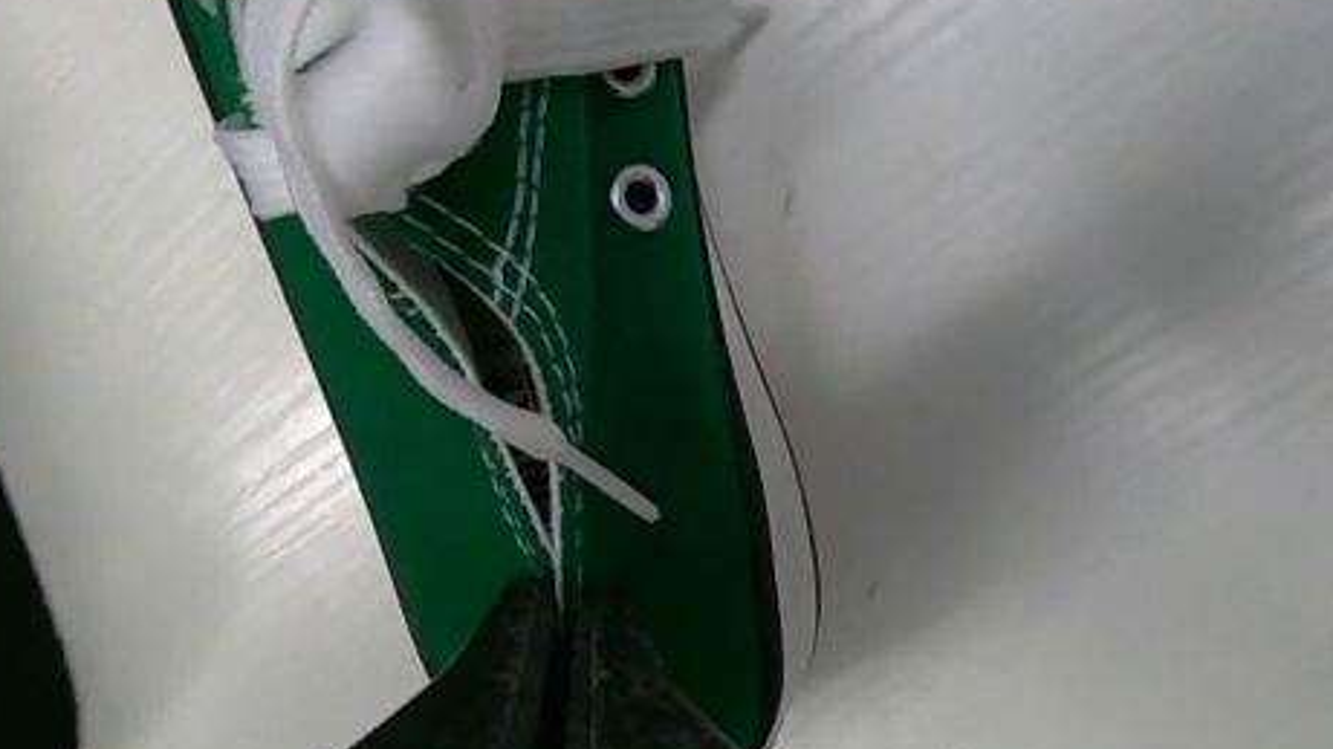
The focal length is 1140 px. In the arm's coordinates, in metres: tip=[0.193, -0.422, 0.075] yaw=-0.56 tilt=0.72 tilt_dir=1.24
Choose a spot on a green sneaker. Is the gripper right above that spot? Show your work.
Green sneaker: at (438, 15)
Going straight down, the gripper lands at: (647, 509)
Gap right in the picture ≈ -0.007 m
Gap up in the picture ≈ 0.069 m
Picture right, in the arm's axes = (cos(yaw), sin(yaw)) = (cos(-0.56), sin(-0.56)) = (0.847, -0.531)
Picture up, in the arm's axes = (-sin(yaw), cos(yaw)) = (0.531, 0.847)
Move = gap right × picture right + gap up × picture up = -0.007 × (0.847, -0.531) + 0.069 × (0.531, 0.847) = (0.031, 0.062) m
Goal = tip + move = (0.193, -0.422) + (0.031, 0.062) = (0.224, -0.360) m
Distance to move = √(0.031² + 0.062²) = 0.069 m
Lined up (within 0.02 m)? 0.069 ≥ 0.02, so no
